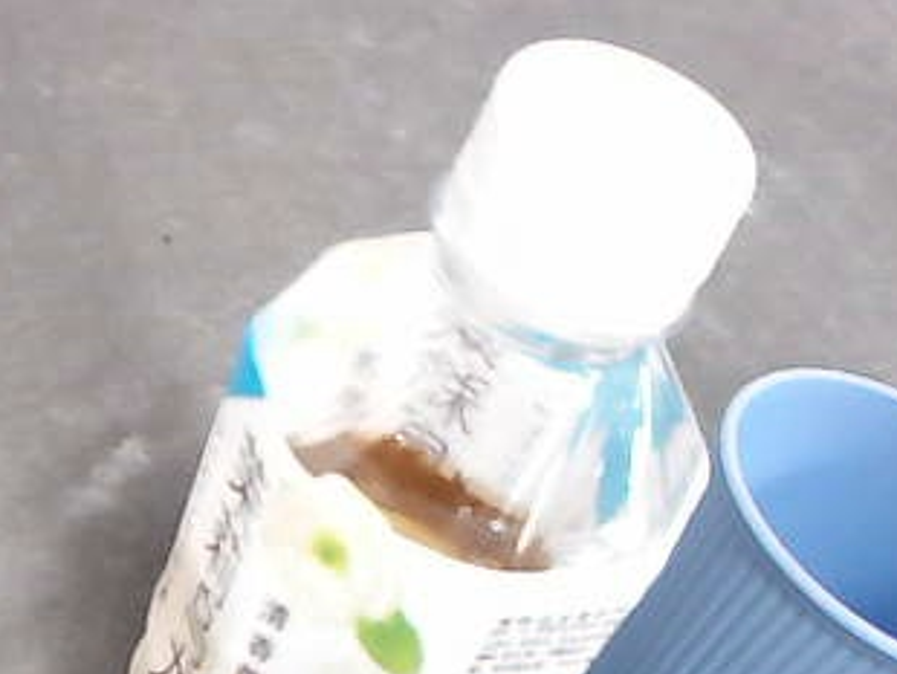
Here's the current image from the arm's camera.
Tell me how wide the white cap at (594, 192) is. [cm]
2.9cm
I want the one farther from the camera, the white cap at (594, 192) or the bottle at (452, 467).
the bottle
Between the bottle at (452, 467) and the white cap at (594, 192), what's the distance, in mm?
37mm
